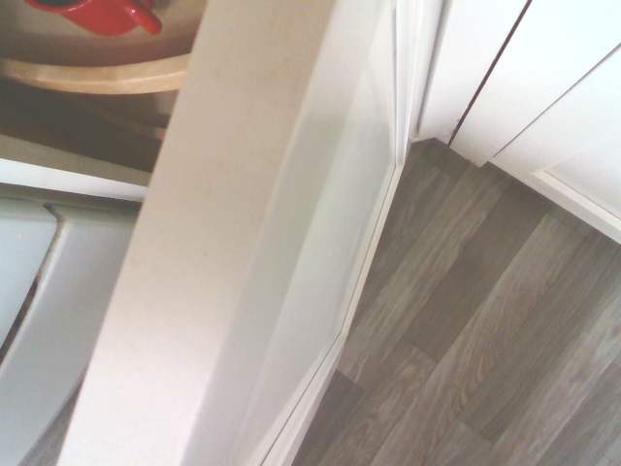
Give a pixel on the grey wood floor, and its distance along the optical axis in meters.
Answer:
(486, 310), 0.851 meters

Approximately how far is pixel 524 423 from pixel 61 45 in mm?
752

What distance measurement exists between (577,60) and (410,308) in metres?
0.540

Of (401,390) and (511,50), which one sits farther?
(401,390)

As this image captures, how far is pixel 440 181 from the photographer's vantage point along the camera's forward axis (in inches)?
33.78

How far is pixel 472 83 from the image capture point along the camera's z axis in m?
0.520

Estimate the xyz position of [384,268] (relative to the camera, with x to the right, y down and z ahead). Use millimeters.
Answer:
(108, 60, 873)

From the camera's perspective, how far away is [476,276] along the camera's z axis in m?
0.852

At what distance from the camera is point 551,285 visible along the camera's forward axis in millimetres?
836

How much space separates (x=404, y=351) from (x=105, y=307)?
42.8 cm

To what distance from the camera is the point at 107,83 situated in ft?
1.502

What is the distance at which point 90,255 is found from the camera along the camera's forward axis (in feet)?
2.301

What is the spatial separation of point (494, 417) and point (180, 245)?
0.850 metres

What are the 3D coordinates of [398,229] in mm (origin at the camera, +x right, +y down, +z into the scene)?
(128, 2, 869)

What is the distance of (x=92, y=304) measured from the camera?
764 mm

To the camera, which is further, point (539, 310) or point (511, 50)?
point (539, 310)

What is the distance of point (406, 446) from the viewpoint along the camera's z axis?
2.854ft
